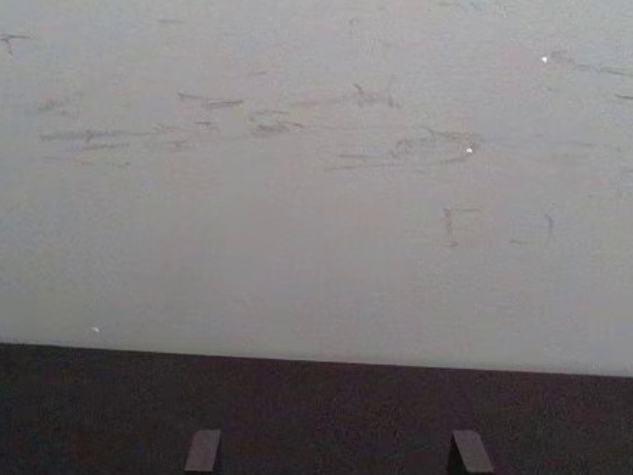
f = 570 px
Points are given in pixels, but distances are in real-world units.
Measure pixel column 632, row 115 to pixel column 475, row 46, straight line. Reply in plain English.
Going straight from pixel column 632, row 115 to pixel column 475, row 46 covers 9.7cm.

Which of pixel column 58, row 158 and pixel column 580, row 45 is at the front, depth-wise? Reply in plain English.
Between pixel column 58, row 158 and pixel column 580, row 45, the one more in the foreground is pixel column 580, row 45.

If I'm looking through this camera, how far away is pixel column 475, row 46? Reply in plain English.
The estimated depth of pixel column 475, row 46 from the camera is 31.8cm.

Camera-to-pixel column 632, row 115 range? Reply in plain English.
In this image, the depth of pixel column 632, row 115 is roughly 32.2cm.

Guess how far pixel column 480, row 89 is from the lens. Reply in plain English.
Along the camera's viewing axis, pixel column 480, row 89 is 32.6cm out.

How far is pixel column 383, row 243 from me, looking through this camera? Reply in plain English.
The z-distance from the camera to pixel column 383, row 243 is 37.0cm.

